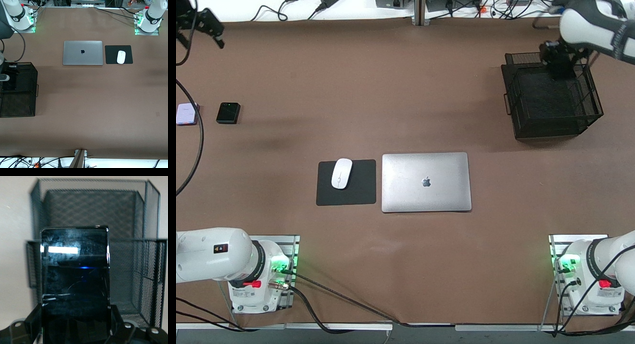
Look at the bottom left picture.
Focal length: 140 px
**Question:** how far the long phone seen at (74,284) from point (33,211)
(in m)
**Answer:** 0.181 meters.

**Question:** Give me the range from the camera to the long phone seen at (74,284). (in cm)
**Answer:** 14.0 centimeters.

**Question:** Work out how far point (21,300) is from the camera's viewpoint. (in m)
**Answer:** 0.402 meters.

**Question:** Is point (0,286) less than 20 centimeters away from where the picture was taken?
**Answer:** No.

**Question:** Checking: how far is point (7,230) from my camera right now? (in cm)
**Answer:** 37.5 centimeters.

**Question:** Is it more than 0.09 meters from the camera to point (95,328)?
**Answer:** Yes.

